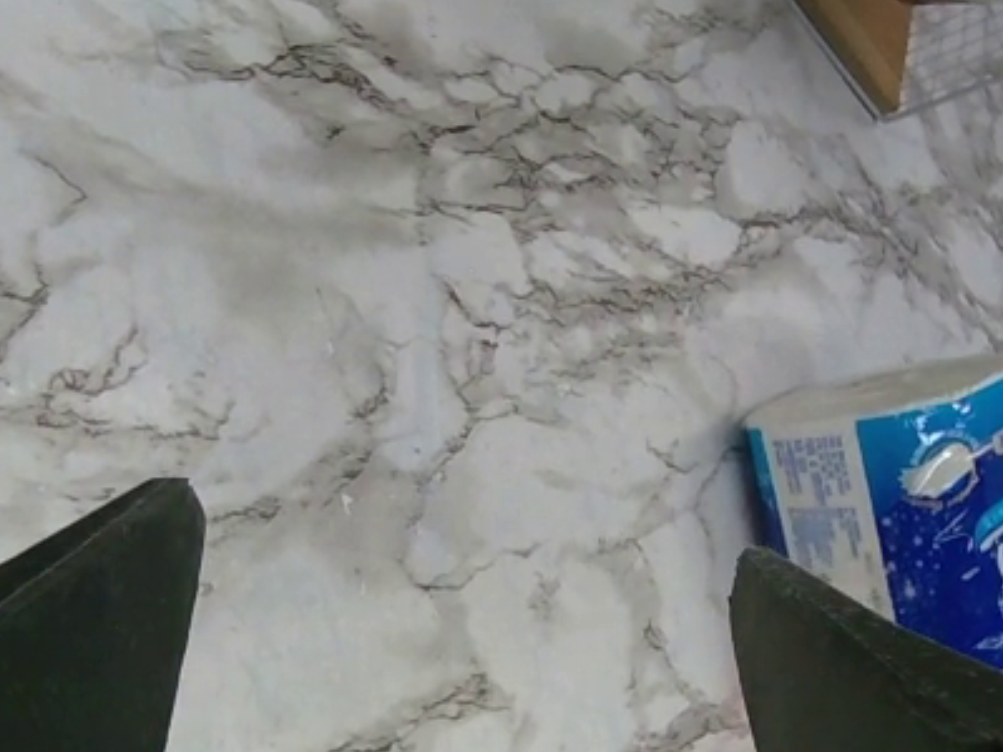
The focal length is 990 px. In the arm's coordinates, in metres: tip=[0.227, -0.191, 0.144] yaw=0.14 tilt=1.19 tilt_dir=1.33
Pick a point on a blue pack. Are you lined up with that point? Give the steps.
Blue pack: at (906, 501)
Where the gripper would land if lowered vertically: (117, 590)
Offset right in the picture ~ 0.257 m
Offset up in the picture ~ 0.034 m
Picture right, in the arm's axes = (cos(yaw), sin(yaw)) = (cos(0.14), sin(0.14)) = (0.990, 0.140)
Picture up, in the arm's axes = (-sin(yaw), cos(yaw)) = (-0.140, 0.990)
Move = offset right * picture right + offset up * picture up = 0.257 * (0.990, 0.140) + 0.034 * (-0.140, 0.990) = (0.250, 0.070) m
Target = tip + move = (0.227, -0.191) + (0.250, 0.070) = (0.477, -0.121) m
Distance to move = sqrt(0.250**2 + 0.070**2) = 0.260 m
Lined up (within 0.02 m)? 0.260 >= 0.02, so no
